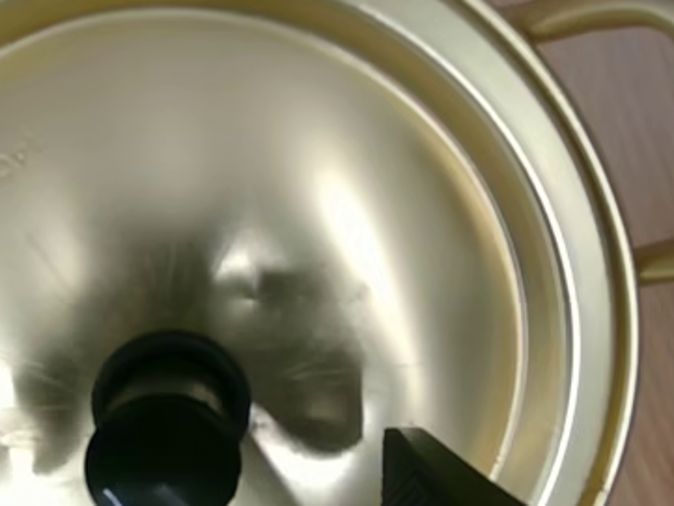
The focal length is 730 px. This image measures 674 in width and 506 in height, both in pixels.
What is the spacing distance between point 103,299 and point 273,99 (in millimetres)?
46

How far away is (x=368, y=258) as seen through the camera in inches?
5.13

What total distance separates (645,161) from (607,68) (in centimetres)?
2.8

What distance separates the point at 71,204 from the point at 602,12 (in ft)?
0.307

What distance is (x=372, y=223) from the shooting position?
0.424 ft

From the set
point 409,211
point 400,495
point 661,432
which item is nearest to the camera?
point 400,495

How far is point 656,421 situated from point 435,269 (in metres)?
0.131

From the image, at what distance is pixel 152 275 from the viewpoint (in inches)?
4.94

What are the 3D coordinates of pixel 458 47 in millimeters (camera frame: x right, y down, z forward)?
(19, -33, 120)

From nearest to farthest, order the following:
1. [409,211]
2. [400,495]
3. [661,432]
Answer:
[400,495], [409,211], [661,432]

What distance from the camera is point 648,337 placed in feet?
0.726

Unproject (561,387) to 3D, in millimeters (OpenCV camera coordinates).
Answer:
(42, 25, 140)

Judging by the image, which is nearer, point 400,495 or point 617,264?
point 400,495

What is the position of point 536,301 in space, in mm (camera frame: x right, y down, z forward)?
(36, 9, 138)

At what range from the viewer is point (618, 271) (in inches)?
5.28

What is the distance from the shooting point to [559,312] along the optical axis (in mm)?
137

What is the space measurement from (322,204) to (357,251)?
0.010m

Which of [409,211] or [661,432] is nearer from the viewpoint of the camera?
[409,211]

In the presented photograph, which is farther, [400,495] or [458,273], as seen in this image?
[458,273]

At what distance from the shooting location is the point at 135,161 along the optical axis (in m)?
0.123

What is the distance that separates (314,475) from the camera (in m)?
0.137

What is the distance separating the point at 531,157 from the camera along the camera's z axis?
0.418ft

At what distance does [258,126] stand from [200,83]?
12 millimetres
